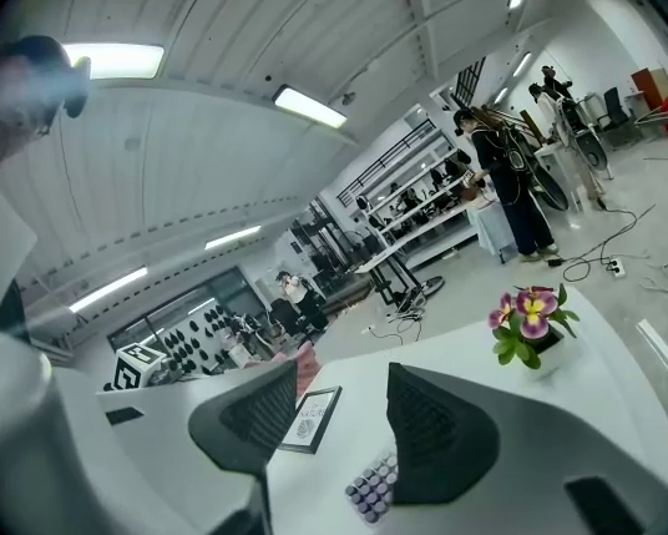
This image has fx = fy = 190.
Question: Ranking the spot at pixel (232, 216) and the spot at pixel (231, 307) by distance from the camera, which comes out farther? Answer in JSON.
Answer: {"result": "spot at pixel (231, 307)"}

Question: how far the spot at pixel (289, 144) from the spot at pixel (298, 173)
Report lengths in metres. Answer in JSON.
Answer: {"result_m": 0.97}

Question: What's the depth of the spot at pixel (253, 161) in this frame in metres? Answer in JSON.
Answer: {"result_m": 2.42}

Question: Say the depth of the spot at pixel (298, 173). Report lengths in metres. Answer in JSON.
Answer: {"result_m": 3.50}

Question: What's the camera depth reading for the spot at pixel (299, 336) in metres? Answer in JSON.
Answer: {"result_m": 3.94}

